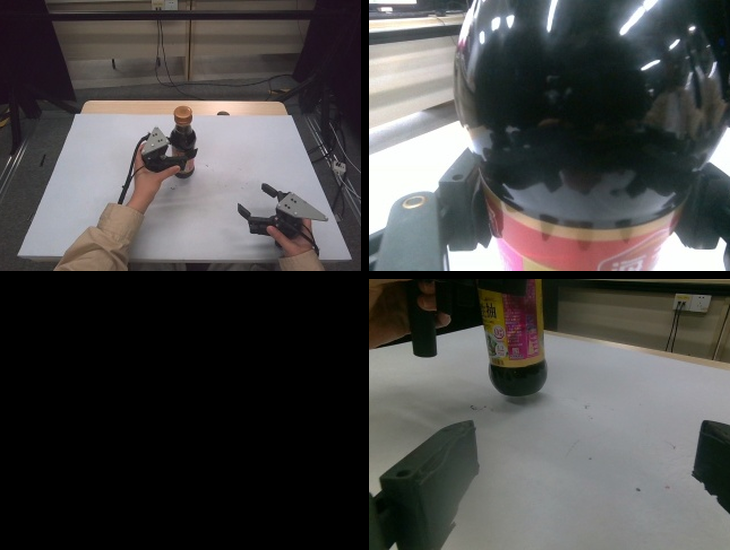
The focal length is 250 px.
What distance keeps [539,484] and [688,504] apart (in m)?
0.106

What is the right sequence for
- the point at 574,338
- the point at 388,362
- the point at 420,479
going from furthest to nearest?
1. the point at 574,338
2. the point at 388,362
3. the point at 420,479

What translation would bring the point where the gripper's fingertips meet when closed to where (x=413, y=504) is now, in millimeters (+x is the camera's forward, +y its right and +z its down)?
(-49, -49, 16)

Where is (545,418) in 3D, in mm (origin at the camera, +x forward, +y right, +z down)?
(265, -4, 4)

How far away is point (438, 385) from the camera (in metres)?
0.350

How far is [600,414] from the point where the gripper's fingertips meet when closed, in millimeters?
158

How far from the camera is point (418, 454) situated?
72 millimetres

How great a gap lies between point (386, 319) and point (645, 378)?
1.034ft

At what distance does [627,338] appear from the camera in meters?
1.526

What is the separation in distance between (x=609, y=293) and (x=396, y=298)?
1.453 metres

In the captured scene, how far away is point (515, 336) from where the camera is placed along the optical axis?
24.3 cm

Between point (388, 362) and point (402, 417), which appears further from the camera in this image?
point (388, 362)

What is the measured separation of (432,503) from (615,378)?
0.312 meters

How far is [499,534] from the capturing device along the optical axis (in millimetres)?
154

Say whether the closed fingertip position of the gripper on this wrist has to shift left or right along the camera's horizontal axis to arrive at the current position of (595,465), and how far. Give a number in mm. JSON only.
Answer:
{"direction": "right", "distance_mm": 22}

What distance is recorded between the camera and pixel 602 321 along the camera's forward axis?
1.570 meters

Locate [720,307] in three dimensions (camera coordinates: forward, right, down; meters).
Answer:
(1.173, 0.860, -0.537)

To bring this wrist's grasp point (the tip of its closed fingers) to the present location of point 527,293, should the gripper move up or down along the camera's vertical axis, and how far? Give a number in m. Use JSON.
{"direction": "up", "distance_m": 0.118}

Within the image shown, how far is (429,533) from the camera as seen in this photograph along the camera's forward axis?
6.7 centimetres

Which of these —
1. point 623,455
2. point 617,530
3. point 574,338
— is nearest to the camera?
point 617,530

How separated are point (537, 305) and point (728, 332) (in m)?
1.377

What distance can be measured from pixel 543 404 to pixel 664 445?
138mm

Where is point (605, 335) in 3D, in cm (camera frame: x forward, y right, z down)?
(160.4, 37.3, -52.8)

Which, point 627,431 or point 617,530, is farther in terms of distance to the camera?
point 627,431

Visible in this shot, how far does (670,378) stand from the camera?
335 millimetres

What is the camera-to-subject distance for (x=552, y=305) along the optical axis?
1471 millimetres

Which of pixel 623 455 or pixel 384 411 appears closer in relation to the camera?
pixel 623 455
